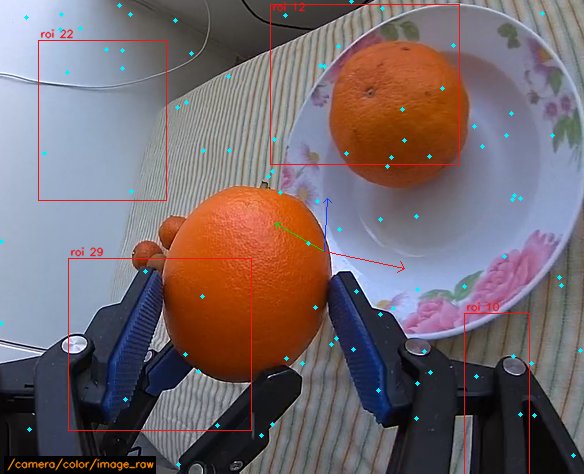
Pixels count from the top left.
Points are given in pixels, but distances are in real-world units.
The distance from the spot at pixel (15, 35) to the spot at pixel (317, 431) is 622mm.
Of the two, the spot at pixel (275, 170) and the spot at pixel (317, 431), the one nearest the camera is the spot at pixel (317, 431).
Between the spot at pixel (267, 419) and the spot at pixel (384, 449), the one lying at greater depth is the spot at pixel (384, 449).
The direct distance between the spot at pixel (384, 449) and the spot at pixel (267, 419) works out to 98mm.
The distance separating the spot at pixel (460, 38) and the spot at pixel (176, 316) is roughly 190mm.
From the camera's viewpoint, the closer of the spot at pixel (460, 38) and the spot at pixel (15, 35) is the spot at pixel (460, 38).
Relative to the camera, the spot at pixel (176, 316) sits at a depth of 106mm.
